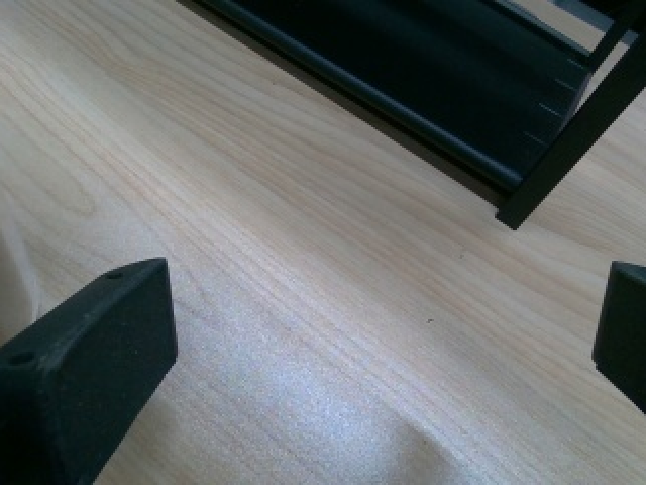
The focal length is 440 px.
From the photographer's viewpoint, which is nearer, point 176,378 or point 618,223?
point 176,378

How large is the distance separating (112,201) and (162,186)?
0.058ft

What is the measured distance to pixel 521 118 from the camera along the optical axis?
0.241 m

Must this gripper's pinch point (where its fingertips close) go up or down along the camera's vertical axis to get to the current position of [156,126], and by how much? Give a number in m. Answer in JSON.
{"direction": "up", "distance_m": 0.055}

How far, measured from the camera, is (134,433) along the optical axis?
0.109 metres

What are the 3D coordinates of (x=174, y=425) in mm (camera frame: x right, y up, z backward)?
(-38, -47, -113)

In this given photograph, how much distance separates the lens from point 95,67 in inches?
7.54

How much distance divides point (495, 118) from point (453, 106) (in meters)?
0.025

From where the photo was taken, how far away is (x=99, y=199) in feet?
0.494

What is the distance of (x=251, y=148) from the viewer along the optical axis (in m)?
0.187

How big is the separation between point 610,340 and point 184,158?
0.151m

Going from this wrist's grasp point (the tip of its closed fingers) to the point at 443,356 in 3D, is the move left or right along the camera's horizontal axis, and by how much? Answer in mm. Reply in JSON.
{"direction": "right", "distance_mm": 27}

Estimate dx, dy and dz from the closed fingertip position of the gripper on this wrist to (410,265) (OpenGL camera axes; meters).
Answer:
(0.020, 0.000, -0.058)

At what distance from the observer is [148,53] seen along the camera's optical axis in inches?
8.20

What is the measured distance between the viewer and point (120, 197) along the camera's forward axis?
15.3 centimetres

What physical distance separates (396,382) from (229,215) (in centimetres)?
8.2

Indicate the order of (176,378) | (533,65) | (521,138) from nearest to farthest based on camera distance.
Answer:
(176,378)
(521,138)
(533,65)

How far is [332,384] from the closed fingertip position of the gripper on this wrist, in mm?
41

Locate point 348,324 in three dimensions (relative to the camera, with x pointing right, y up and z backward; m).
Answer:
(0.009, -0.027, -0.146)

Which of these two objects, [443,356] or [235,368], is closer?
[235,368]

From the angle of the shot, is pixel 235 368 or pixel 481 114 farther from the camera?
pixel 481 114

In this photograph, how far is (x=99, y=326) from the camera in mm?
67

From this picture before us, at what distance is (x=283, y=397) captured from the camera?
0.125 m

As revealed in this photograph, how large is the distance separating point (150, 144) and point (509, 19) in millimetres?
311

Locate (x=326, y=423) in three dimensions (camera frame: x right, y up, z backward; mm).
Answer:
(1, -51, -124)

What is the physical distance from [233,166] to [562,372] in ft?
0.487

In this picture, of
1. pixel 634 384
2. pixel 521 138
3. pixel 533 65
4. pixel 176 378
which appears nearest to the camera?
pixel 634 384
